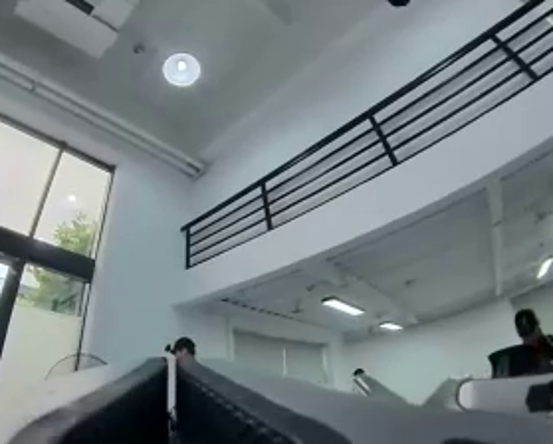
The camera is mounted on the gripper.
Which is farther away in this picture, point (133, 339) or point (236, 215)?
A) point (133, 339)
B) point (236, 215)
B) point (236, 215)
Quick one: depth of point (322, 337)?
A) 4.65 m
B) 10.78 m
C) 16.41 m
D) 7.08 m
D) 7.08 m
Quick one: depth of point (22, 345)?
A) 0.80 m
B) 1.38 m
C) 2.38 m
C) 2.38 m
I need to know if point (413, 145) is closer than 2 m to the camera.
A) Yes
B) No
B) No
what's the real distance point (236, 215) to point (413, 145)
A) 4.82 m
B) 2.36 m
B) 2.36 m
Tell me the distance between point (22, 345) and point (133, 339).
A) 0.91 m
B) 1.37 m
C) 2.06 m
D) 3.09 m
B) 1.37 m
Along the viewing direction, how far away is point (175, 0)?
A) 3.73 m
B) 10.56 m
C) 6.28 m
A) 3.73 m
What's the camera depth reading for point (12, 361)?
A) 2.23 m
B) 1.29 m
A) 2.23 m
